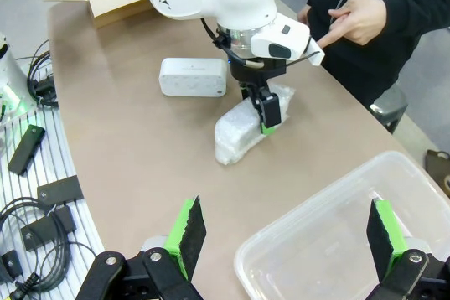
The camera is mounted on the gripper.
From where the picture was taken, the unwrapped clock at <193, 76> is about 57.8 cm away.
The object referred to as the unwrapped clock at <193, 76> is roughly 13.6 cm long.
The camera depth at the wrapped clock at <244, 130> is 50.1 cm.
